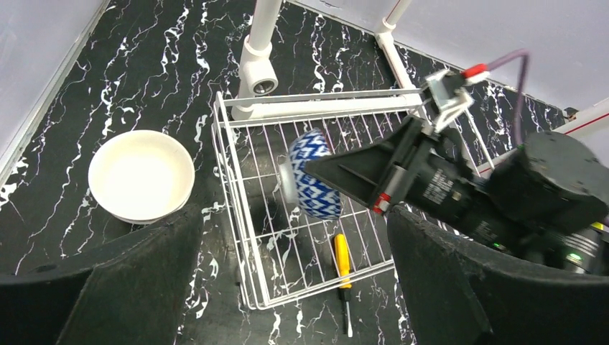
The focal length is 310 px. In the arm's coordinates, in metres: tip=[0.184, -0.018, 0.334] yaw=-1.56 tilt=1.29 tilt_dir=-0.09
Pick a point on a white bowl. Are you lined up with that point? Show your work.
White bowl: pixel (141, 176)
Where the gripper would land if it went straight down: (221, 272)
Offset right in the image ≈ -0.119 m
Offset up in the image ≈ 0.117 m
Image right, in the arm's axes = (cos(yaw), sin(yaw)) = (cos(-1.56), sin(-1.56)) = (0.011, -1.000)
Image up, in the arm's axes = (-sin(yaw), cos(yaw)) = (1.000, 0.011)
Move = offset right × image right + offset up × image up = -0.119 × (0.011, -1.000) + 0.117 × (1.000, 0.011) = (0.116, 0.120) m
Target = tip + move = (0.184, -0.018) + (0.116, 0.120) = (0.300, 0.102) m
Length of the move = √(0.116² + 0.120²) = 0.167 m
Lined up (within 0.02 m)? 0.167 ≥ 0.02, so no
